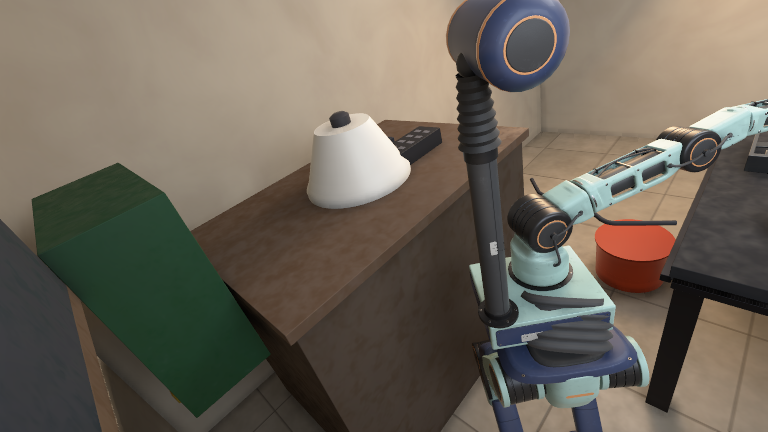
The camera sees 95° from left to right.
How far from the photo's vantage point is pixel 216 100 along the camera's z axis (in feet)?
4.651

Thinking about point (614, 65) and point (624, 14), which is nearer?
point (624, 14)

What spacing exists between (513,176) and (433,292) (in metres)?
0.582

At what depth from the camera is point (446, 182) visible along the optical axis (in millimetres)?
1162

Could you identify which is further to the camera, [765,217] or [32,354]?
[765,217]

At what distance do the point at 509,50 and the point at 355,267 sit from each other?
62.6cm

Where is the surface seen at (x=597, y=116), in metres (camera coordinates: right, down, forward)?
(1.902, -0.887, 3.163)

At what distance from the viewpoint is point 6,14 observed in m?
0.991

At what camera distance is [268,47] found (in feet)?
4.966

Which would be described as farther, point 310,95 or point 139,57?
point 310,95

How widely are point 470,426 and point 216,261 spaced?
3.893 feet

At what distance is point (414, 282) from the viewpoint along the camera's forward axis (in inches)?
43.18

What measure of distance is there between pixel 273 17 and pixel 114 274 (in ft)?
4.011

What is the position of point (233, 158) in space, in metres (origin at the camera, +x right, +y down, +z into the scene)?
(-0.643, -0.246, 1.516)

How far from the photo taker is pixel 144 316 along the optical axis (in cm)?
81.4

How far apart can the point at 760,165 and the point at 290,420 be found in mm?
2115

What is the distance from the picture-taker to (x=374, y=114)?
201.0 centimetres

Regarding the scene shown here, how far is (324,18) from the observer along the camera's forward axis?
65.50 inches

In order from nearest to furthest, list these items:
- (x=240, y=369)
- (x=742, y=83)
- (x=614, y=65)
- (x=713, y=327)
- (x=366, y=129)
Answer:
1. (x=240, y=369)
2. (x=366, y=129)
3. (x=713, y=327)
4. (x=742, y=83)
5. (x=614, y=65)

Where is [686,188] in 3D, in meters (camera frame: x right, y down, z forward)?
(1.994, -0.181, 2.340)

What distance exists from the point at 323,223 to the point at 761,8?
3.036m

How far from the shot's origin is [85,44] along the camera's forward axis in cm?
111.6

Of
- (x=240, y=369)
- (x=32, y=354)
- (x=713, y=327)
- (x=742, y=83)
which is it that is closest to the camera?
(x=32, y=354)
